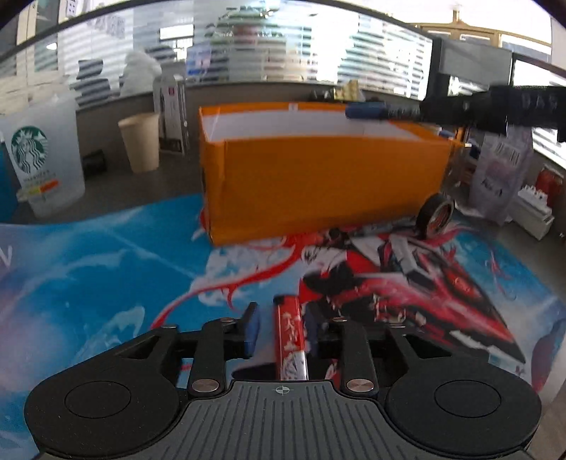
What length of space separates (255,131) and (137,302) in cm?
29.5

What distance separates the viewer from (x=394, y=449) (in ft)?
0.124

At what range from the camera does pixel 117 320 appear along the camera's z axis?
0.172 m

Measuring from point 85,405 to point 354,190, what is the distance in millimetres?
261

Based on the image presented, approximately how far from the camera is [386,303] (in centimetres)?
20.4

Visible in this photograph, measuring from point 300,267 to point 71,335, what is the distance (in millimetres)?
210

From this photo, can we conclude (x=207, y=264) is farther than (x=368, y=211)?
No

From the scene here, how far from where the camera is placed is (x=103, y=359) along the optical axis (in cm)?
6.0

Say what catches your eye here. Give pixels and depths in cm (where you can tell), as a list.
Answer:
- blue marker [368, 110]: 19.6 cm
- orange box [318, 183]: 23.6 cm
- red lighter [289, 341]
- black tape roll [437, 213]: 25.9 cm

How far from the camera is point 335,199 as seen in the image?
25.2 centimetres

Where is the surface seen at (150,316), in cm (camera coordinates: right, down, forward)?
(-10.4, 5.6, 18.0)

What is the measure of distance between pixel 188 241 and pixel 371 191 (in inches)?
7.66

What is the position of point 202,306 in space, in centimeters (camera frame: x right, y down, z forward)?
(-6.3, 4.8, 19.3)

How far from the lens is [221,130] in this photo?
1.165 ft

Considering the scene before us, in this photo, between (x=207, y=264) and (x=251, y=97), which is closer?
(x=207, y=264)

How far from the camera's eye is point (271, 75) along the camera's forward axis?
0.477 metres

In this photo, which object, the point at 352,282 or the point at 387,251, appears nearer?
the point at 352,282

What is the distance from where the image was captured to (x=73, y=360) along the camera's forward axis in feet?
0.445
